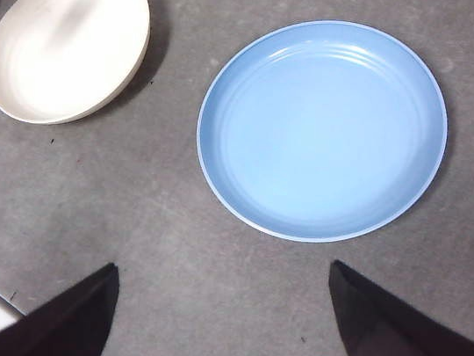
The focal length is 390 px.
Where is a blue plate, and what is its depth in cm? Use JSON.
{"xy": [323, 121], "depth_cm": 34.9}
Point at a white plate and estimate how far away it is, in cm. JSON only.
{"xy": [68, 47], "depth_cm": 45.0}
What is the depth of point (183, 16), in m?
0.432
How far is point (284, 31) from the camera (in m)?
0.366
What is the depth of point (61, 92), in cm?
42.8
